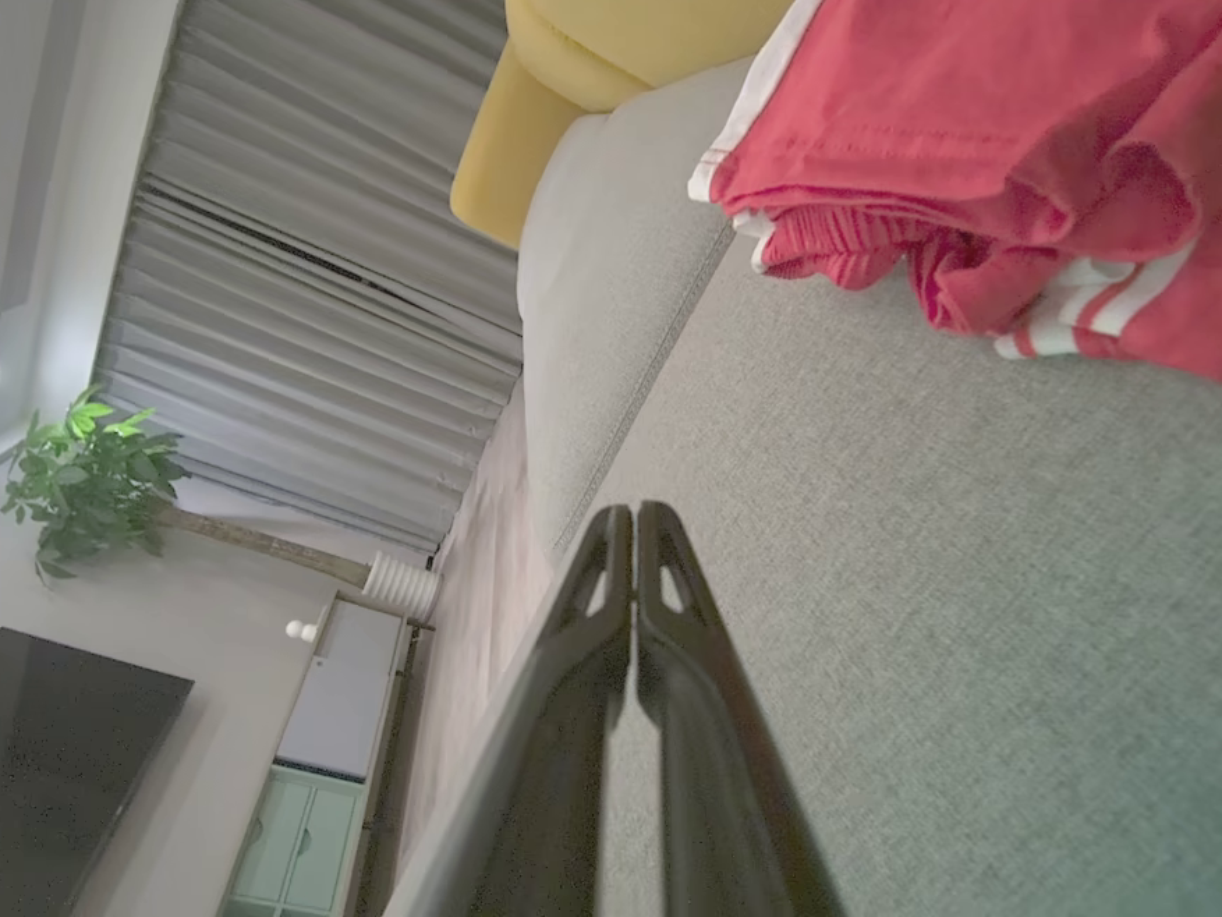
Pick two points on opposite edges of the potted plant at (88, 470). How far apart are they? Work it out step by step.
Physical size ~ 69.7 cm
Edges: (72, 405), (109, 549)
Size in pixels = sqrt((109 - 72)**2 + (549 - 405)**2) = 149 px
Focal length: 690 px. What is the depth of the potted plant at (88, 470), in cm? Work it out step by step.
Depth = focal length * physical size / size in pixels = 690 * 69.7 / 149 = 322.8 cm
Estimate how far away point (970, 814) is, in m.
0.144
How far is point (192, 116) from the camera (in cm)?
321.7
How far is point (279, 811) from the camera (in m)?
2.170
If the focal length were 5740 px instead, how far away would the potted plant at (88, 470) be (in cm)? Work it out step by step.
Depth = focal length * physical size / size in pixels = 5740 * 69.7 / 149 = 2685.1 cm
